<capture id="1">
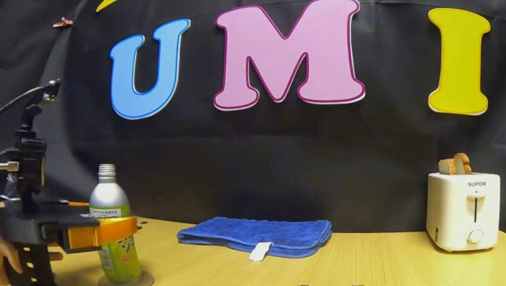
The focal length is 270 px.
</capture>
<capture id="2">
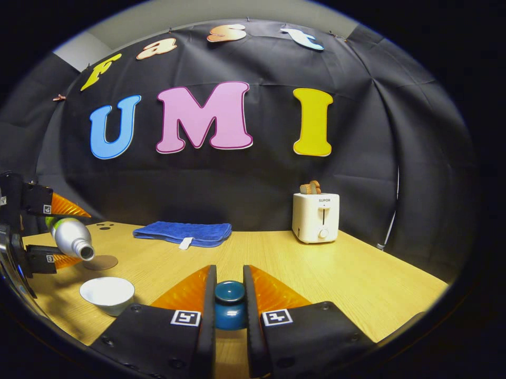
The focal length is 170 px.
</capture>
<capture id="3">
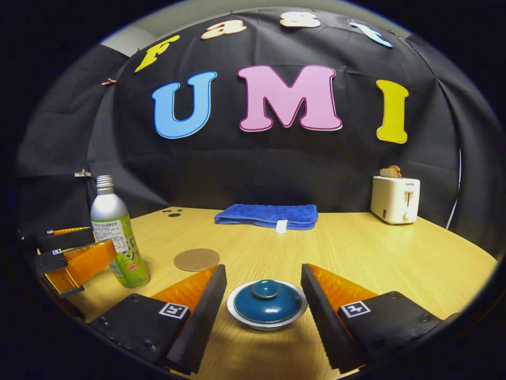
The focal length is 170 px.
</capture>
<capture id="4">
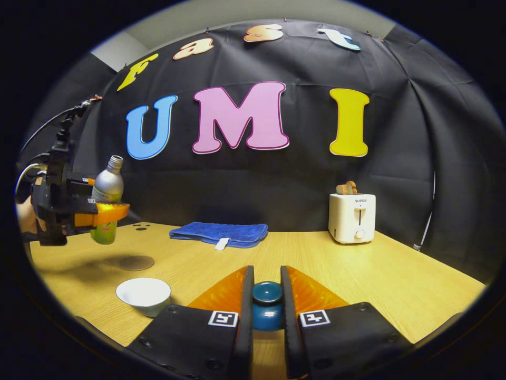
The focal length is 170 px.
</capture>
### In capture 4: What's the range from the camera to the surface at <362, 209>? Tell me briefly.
The surface at <362, 209> sits 15.4 inches from the camera.

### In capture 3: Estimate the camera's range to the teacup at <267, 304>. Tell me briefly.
The depth of the teacup at <267, 304> is 4.6 inches.

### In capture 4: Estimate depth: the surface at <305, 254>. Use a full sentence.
The distance between the lens and the surface at <305, 254> is 16.2 inches.

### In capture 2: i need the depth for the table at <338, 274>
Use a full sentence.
The camera sees the table at <338, 274> at a depth of 10.7 inches.

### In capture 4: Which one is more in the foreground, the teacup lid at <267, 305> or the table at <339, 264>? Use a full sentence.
Comparing how far the teacup lid at <267, 305> and the table at <339, 264> are from the camera, the nearer is the teacup lid.

